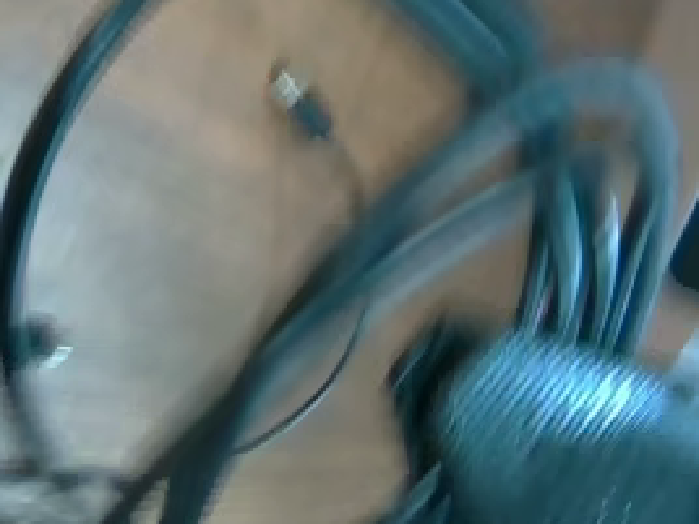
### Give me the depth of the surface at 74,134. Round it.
Looks like 25 cm.

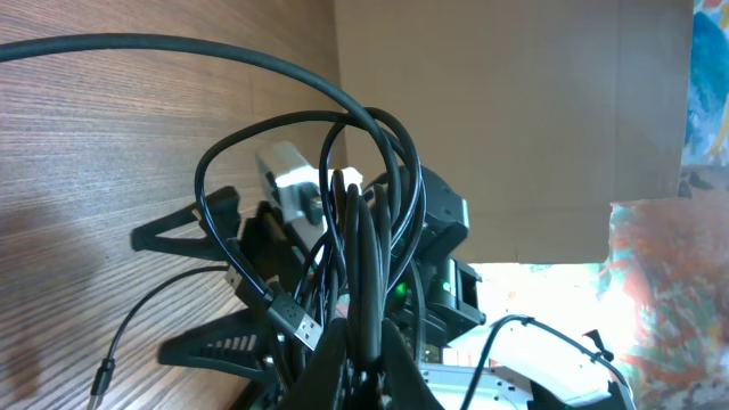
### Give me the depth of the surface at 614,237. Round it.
Looks like 235 cm.

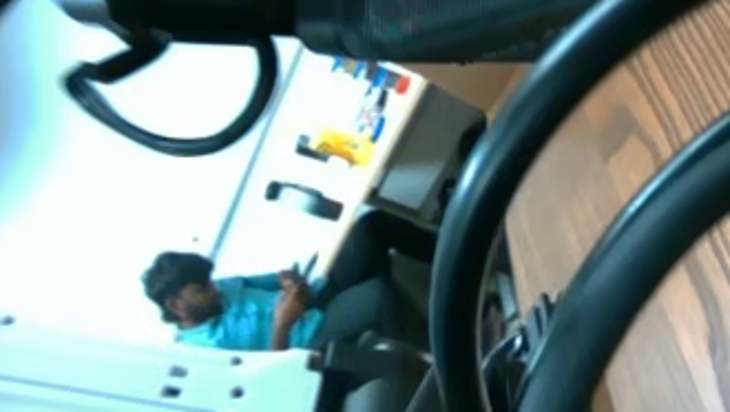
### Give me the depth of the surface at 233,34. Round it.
Looks like 11 cm.

